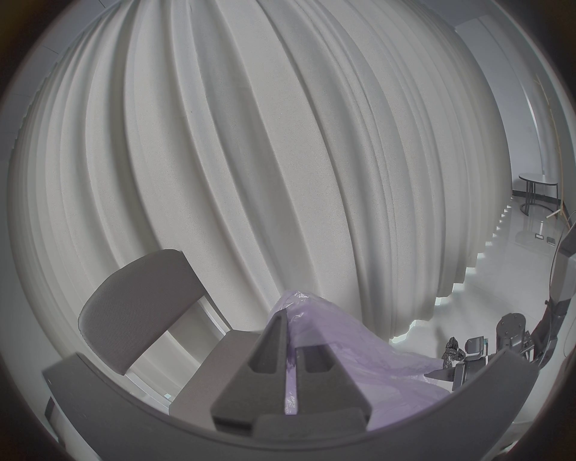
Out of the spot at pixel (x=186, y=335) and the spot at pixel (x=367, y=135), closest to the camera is the spot at pixel (x=367, y=135).
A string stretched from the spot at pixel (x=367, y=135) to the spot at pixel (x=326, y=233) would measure 30 cm.
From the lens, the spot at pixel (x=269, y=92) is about 33 cm away.
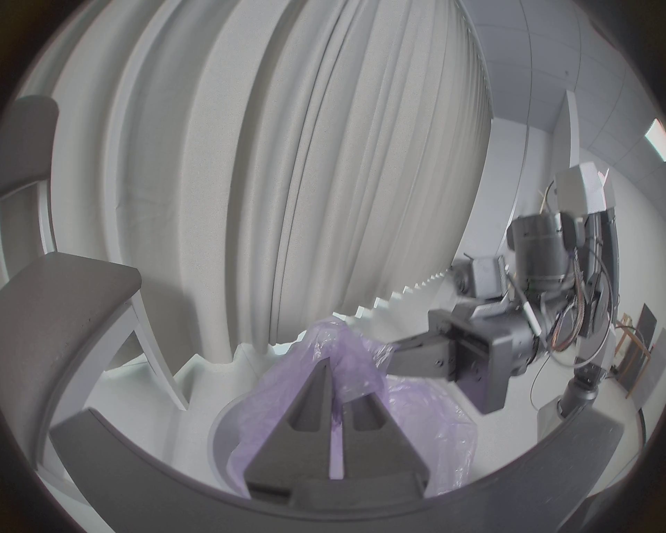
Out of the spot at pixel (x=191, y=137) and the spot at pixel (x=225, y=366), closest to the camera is the spot at pixel (x=191, y=137).
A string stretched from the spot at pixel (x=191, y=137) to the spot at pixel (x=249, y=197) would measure 21 cm.
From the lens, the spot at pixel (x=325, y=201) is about 53 cm away.
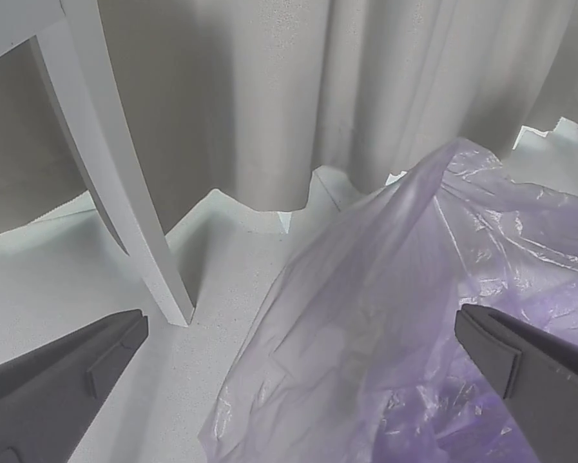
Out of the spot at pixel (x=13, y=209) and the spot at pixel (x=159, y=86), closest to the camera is the spot at pixel (x=159, y=86).
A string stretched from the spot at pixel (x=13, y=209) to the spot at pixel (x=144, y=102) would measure 29 cm.
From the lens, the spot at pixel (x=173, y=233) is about 48 cm away.
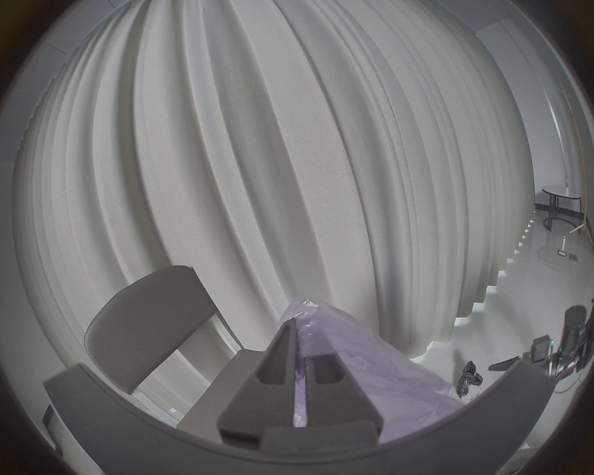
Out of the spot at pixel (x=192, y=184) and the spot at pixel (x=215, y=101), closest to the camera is the spot at pixel (x=215, y=101).
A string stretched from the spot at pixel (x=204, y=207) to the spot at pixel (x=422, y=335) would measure 95 cm.
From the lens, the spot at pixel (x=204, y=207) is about 39 cm away.
